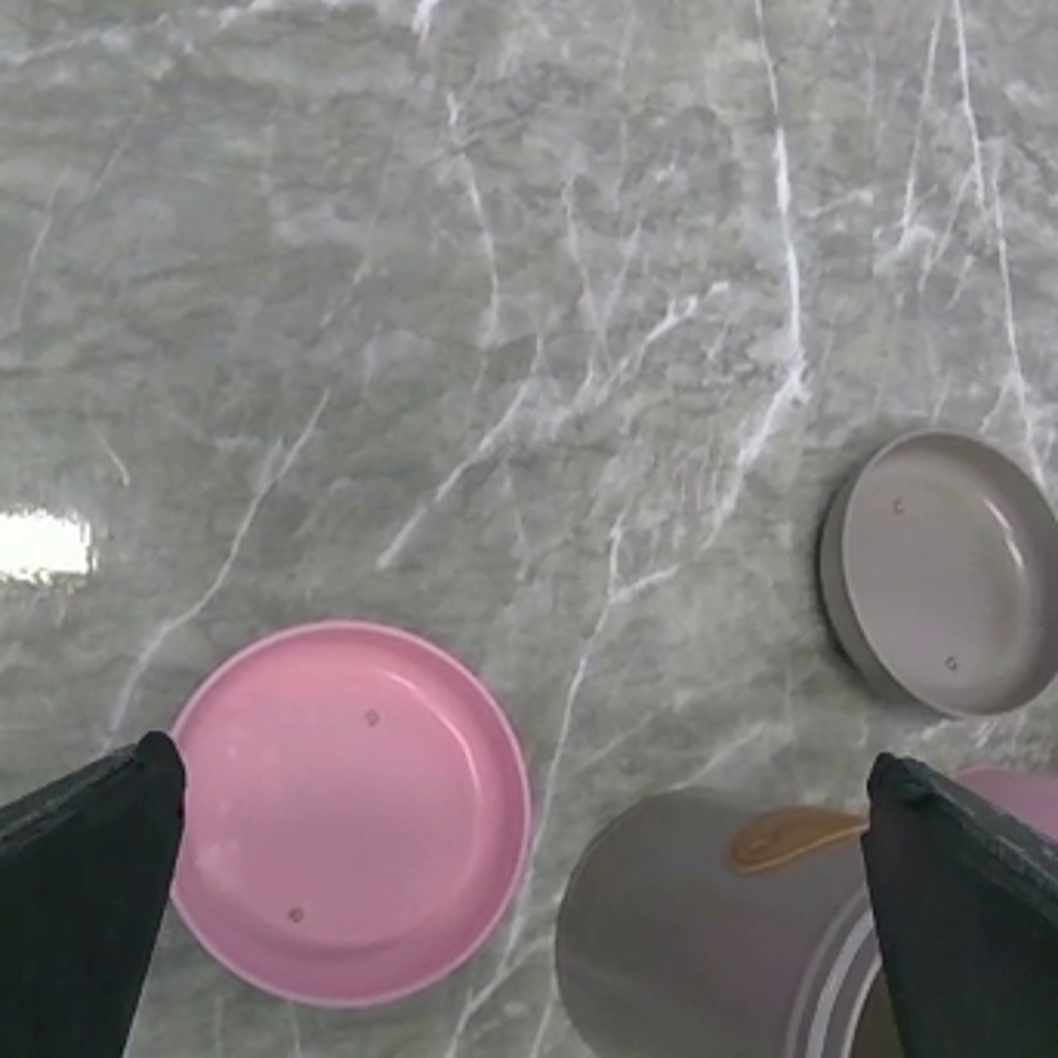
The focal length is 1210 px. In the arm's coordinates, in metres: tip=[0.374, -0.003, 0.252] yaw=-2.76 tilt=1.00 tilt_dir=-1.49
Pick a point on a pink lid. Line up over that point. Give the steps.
Pink lid: at (356, 849)
Going straight down, the gripper lands at: (219, 728)
Offset right in the picture ≈ 0.042 m
Offset up in the picture ≈ -0.037 m
Picture right, in the arm's axes = (cos(yaw), sin(yaw)) = (cos(-2.76), sin(-2.76)) = (-0.928, -0.372)
Picture up, in the arm's axes = (-sin(yaw), cos(yaw)) = (0.372, -0.928)
Move = offset right × picture right + offset up × picture up = 0.042 × (-0.928, -0.372) + (-0.037) × (0.372, -0.928) = (-0.053, 0.019) m
Target = tip + move = (0.374, -0.003) + (-0.053, 0.019) = (0.321, 0.016) m
Length of the move = √((-0.053)² + 0.019²) = 0.056 m
Already lined up (within 0.02 m)? 0.056 ≥ 0.02, so no
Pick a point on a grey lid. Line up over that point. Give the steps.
Grey lid: at (945, 562)
Going straight down, the gripper lands at: (219, 728)
Offset right in the picture ≈ 0.275 m
Offset up in the picture ≈ 0.065 m
Picture right, in the arm's axes = (cos(yaw), sin(yaw)) = (cos(-2.76), sin(-2.76)) = (-0.928, -0.372)
Picture up, in the arm's axes = (-sin(yaw), cos(yaw)) = (0.372, -0.928)
Move = offset right × picture right + offset up × picture up = 0.275 × (-0.928, -0.372) + 0.065 × (0.372, -0.928) = (-0.231, -0.163) m
Target = tip + move = (0.374, -0.003) + (-0.231, -0.163) = (0.143, -0.166) m
Length of the move = √((-0.231)² + (-0.163)²) = 0.283 m
Already lined up (within 0.02 m)? 0.283 ≥ 0.02, so no
